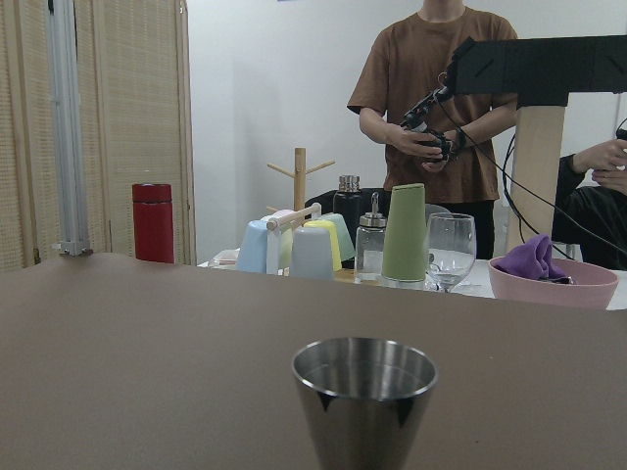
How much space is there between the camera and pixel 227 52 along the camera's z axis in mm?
2547

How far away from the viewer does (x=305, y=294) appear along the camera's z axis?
582mm

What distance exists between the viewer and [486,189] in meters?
1.51

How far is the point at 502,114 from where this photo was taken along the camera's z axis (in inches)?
55.60

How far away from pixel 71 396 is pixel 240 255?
0.44 metres

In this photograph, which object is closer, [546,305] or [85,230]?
[546,305]

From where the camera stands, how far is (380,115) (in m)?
1.65

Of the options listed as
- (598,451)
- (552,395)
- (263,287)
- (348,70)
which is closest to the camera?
(598,451)

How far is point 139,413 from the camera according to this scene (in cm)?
32.2

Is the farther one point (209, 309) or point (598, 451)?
point (209, 309)

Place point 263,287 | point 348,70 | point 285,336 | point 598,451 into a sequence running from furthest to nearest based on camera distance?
point 348,70 > point 263,287 > point 285,336 > point 598,451

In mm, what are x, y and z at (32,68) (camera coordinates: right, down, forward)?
(-709, -428, 1144)

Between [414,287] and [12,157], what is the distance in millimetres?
1022

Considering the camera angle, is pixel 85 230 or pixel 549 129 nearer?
pixel 85 230

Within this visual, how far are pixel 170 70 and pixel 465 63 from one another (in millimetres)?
1153

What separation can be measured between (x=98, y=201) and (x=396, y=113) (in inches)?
41.83

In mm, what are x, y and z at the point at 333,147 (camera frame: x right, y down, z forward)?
(108, -499, 2514)

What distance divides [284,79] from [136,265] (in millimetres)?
2028

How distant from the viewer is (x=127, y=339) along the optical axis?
0.44 meters

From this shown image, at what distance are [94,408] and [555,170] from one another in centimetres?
107.7

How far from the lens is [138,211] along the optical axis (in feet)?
2.46

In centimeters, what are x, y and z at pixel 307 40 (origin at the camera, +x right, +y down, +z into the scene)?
(-3.7, -105.7, 244.4)

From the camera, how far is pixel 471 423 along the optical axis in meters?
0.31
